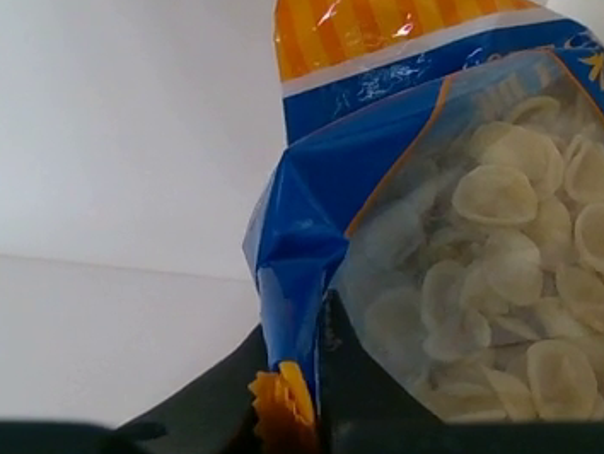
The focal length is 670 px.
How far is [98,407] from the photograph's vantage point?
550 mm

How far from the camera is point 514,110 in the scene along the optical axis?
0.18 m

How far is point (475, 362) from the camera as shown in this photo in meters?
0.15

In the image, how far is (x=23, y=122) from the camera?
0.45 m

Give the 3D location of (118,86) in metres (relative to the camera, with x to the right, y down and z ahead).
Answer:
(-0.114, -0.088, 0.425)

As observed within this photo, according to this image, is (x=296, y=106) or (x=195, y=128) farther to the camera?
(x=195, y=128)

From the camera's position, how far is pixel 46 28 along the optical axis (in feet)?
1.27

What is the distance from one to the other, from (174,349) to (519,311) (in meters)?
0.47

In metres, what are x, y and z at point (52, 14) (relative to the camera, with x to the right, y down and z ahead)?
(-0.139, -0.118, 0.378)

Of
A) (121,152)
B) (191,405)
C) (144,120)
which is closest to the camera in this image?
(191,405)

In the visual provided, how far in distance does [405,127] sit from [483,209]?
0.03 m

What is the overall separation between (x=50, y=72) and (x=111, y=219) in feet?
0.53

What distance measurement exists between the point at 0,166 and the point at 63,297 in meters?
0.14

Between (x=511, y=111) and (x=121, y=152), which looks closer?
(x=511, y=111)

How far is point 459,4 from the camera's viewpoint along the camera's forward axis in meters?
0.18

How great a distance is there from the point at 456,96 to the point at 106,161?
1.207 feet

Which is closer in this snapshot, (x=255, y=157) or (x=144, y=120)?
(x=144, y=120)

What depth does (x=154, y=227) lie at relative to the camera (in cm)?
55.9

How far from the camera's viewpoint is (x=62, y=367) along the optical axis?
55.8 cm

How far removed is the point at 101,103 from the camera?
1.436ft

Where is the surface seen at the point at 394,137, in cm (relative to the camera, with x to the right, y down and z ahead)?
(2.1, -2.0, 14.7)

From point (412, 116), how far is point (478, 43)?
1.55 inches

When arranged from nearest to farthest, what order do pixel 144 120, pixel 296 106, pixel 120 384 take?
1. pixel 296 106
2. pixel 144 120
3. pixel 120 384
